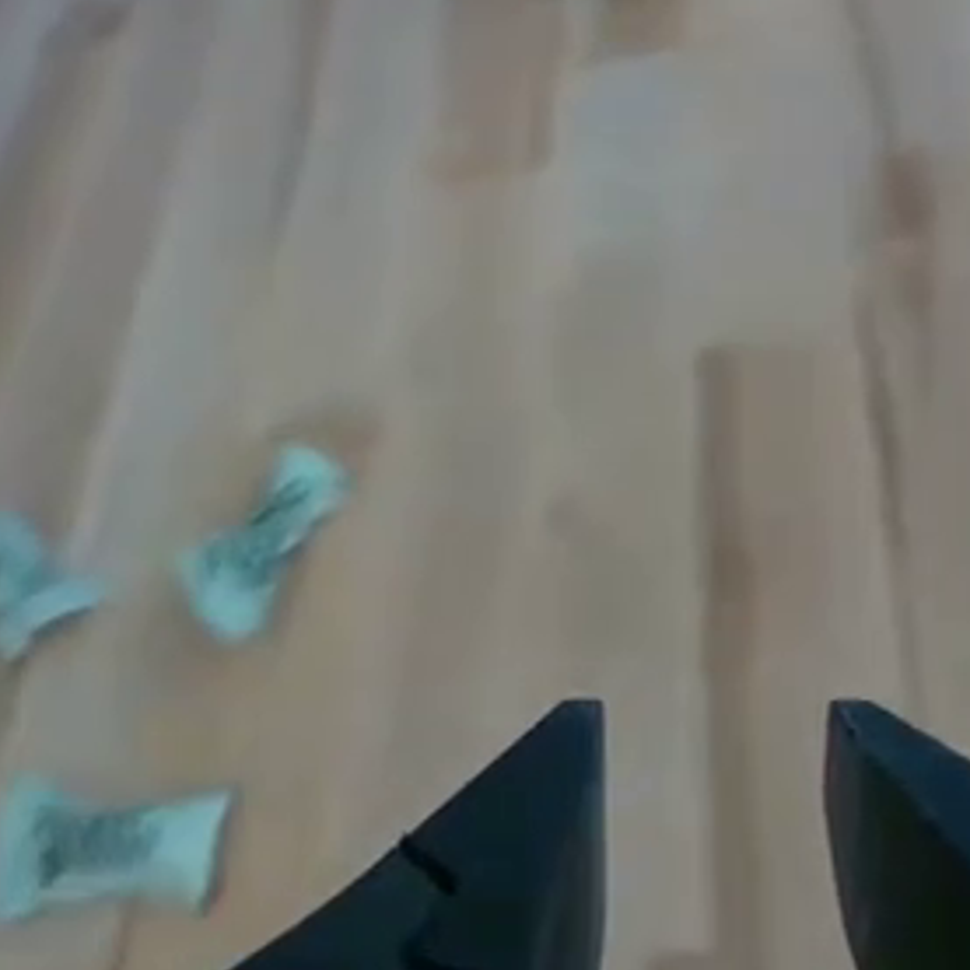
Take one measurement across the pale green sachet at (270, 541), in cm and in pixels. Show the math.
True size ≈ 5.3 cm
Edge pixels: (197, 618), (340, 469)
Apparent size = √((340 − 197)² + (618 − 469)²) = 207 px
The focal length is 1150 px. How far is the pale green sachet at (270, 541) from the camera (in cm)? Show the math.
Distance from the camera = focal length × true size ÷ apparent size = 1150 × 5.3 ÷ 207 = 29.4 cm
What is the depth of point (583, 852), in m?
0.082
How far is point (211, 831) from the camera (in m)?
0.255
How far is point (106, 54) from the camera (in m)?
0.435
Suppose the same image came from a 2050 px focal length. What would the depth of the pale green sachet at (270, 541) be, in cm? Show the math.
Distance from the camera = focal length × true size ÷ apparent size = 2050 × 5.3 ÷ 207 = 52.5 cm
